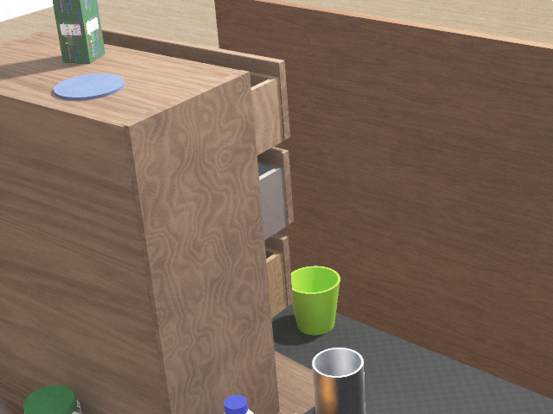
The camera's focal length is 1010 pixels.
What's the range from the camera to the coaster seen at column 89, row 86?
~1.24 m

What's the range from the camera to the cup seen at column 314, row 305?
~1.63 m

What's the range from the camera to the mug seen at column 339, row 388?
~1.38 m

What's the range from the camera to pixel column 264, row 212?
~1.38 m

